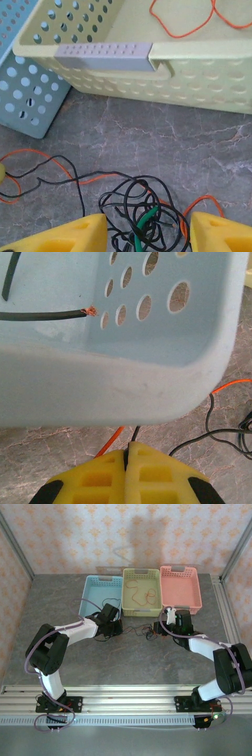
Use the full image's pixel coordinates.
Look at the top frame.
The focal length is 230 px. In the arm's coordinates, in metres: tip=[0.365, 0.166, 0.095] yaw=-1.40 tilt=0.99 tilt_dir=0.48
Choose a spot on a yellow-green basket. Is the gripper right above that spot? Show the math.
Yellow-green basket: pixel (208, 81)
Spot straight below the gripper: (194, 235)
Error right in the image: about 0.030 m
Error up in the image: about 0.085 m
Image right, in the arm's axes = (cos(yaw), sin(yaw)) = (cos(-1.40), sin(-1.40)) = (0.170, -0.985)
Image up, in the arm's axes = (-sin(yaw), cos(yaw)) = (0.985, 0.170)
Move = error right * image right + error up * image up = 0.030 * (0.170, -0.985) + 0.085 * (0.985, 0.170) = (0.089, -0.015) m
New position = tip + move = (0.365, 0.166) + (0.089, -0.015) = (0.454, 0.151) m
Length of the move = sqrt(0.089^2 + (-0.015)^2) = 0.090 m
Lined up (within 0.02 m)? 0.090 >= 0.02, so no
